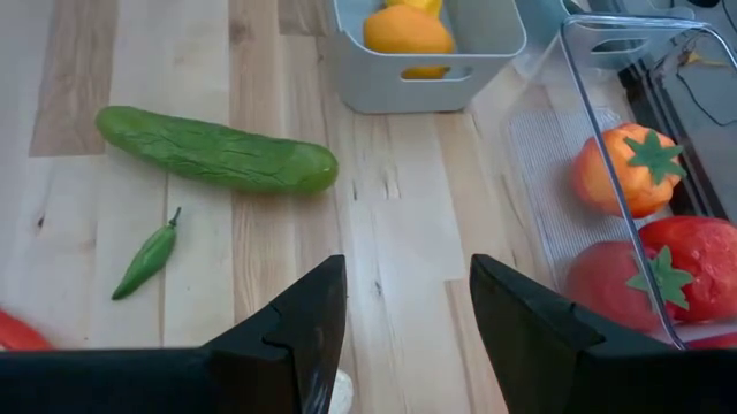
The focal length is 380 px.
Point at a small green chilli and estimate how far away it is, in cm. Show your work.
Location: (152, 257)
Edges: (122, 298), (175, 225)
Size in pixels = sqrt((175 - 122)^2 + (298 - 225)^2) = 90 px
Real size: about 5.6 cm
Distance = focal length * real size / size in pixels = 380 * 5.6 / 90 = 23.6 cm
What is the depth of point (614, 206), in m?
0.298
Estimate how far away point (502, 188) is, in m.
0.329
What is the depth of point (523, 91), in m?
0.371
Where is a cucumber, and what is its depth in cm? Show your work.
Location: (211, 153)
Edges: (99, 131), (335, 178)
Size in pixels = sqrt((335 - 99)^2 + (178 - 131)^2) = 241 px
Real size: about 16.0 cm
Distance = focal length * real size / size in pixels = 380 * 16.0 / 241 = 25.2 cm
